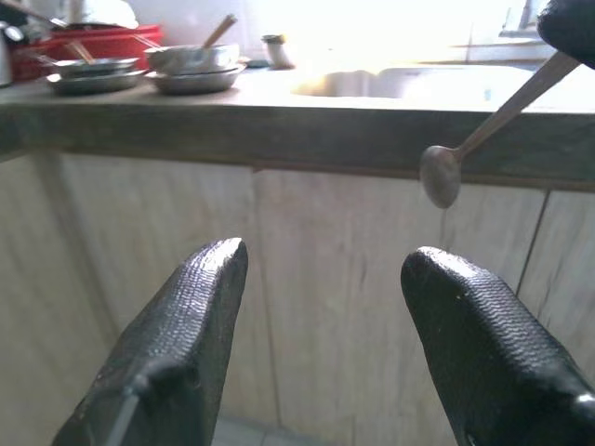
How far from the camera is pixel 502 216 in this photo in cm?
47.1

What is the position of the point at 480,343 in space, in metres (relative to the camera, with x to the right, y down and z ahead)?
(0.032, 0.021, 0.066)

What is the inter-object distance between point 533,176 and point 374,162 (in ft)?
0.597

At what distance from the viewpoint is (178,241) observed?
2.249 feet

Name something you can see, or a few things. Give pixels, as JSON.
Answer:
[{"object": "small metal spoon", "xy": [441, 175]}]

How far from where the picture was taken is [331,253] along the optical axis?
0.588 metres

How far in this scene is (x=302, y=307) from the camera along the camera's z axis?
665 mm

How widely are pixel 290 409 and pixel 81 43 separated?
37.30 inches

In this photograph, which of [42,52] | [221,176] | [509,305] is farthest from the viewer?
[42,52]

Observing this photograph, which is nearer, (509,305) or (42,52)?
(509,305)

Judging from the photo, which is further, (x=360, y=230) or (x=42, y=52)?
(x=42, y=52)

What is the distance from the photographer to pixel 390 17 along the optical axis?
0.882 meters

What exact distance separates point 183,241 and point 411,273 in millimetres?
628

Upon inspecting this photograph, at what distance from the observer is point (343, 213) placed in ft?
1.790

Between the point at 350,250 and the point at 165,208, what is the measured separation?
328 mm

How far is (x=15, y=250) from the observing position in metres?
0.666

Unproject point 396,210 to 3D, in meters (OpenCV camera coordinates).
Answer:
(0.136, -0.019, 0.516)

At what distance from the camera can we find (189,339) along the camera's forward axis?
0.060m
